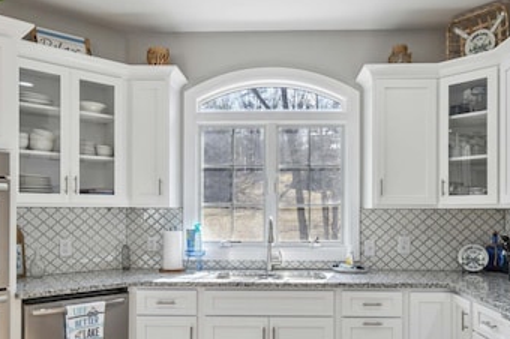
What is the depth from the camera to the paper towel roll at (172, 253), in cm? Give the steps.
Edges: (173, 230), (172, 271)
Physical size parallel to the image plane: about 30.2 cm
Apparent size = sqrt((173 - 172)^2 + (271 - 230)^2) = 41 px
Focal length: about 460 px
Depth = focal length * physical size / apparent size = 460 * 30.2 / 41 = 338.8 cm
